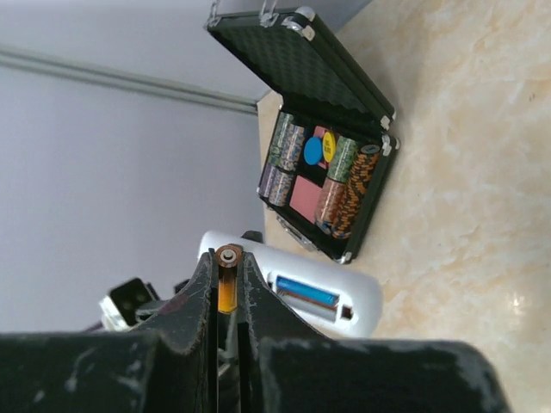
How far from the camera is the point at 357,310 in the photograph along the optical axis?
238 millimetres

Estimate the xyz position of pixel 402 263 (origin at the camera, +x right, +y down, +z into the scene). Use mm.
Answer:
(176, 80, 536)

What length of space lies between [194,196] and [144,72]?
0.291m

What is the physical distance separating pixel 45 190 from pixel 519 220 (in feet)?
2.420

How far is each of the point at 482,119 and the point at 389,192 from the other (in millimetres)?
154

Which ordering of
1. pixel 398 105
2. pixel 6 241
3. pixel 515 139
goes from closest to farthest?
pixel 515 139
pixel 398 105
pixel 6 241

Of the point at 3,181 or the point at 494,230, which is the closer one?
the point at 494,230

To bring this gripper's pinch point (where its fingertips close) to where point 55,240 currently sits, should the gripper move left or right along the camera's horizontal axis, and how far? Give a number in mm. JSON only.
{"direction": "left", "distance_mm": 392}

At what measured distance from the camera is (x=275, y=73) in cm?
66.1

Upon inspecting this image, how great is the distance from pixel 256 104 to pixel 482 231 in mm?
648

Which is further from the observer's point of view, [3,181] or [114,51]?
[114,51]

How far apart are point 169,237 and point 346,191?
15.67 inches

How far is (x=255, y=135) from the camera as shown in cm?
96.4

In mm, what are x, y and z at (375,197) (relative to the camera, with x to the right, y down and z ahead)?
(147, -13, 567)

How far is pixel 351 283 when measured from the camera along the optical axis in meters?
0.242

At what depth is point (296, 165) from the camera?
2.344 feet

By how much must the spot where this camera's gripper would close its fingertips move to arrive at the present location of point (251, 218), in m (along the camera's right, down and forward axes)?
(-0.041, 0.009, 0.753)

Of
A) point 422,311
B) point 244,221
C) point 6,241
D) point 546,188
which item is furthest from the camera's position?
point 244,221

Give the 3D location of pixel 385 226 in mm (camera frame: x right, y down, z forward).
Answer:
(160, 30, 565)

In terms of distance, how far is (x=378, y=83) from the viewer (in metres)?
0.594

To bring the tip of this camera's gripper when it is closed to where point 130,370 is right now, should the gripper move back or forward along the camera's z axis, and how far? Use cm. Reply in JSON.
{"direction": "back", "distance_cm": 11.7}

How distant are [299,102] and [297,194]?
17.1 cm

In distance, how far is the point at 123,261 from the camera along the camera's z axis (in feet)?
2.344

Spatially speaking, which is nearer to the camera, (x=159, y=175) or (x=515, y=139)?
(x=515, y=139)

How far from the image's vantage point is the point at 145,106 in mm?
815

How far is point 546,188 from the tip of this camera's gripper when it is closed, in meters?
0.385

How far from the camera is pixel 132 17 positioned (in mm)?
625
